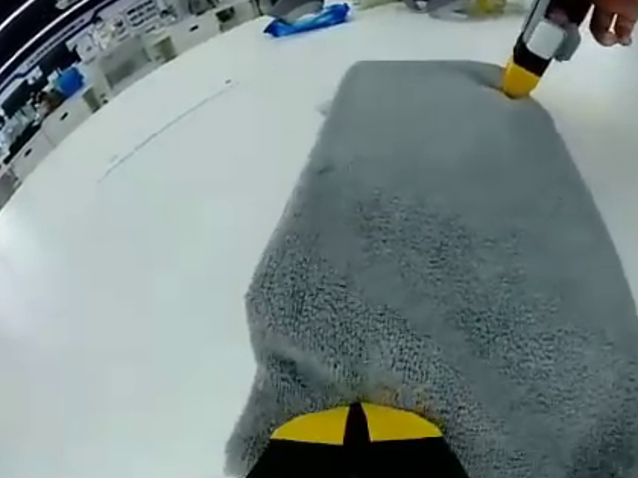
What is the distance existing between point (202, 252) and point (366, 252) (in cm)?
11.3

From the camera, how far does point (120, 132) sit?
0.463m

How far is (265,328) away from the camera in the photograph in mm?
136

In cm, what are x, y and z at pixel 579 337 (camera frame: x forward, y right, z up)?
(9.3, 10.3, -3.9)

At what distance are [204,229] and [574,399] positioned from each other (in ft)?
0.761

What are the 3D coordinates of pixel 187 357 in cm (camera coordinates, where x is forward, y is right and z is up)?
(15.6, -7.3, -6.2)

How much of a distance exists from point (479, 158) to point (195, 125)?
1.045ft

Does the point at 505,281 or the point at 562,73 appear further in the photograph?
the point at 562,73

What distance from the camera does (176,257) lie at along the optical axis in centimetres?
20.9

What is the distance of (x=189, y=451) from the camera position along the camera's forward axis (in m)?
0.122

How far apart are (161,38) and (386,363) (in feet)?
9.324

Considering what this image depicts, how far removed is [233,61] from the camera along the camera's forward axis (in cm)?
52.1

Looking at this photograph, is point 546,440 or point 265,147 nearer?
point 546,440

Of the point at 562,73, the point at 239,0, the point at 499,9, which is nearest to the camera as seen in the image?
the point at 562,73

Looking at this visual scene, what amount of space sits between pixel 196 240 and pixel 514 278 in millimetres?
193

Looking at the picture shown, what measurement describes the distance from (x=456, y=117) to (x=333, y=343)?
0.174 meters

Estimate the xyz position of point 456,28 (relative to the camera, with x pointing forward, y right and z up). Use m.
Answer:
(0.414, 0.209, 0.357)

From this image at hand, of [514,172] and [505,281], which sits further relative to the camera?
[514,172]

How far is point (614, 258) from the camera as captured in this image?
0.112 m

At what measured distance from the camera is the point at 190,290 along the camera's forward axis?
18.5 cm

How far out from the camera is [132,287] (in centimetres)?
20.4

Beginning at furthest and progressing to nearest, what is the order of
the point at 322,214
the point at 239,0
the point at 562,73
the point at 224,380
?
the point at 239,0, the point at 562,73, the point at 322,214, the point at 224,380

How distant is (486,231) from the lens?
13.7cm
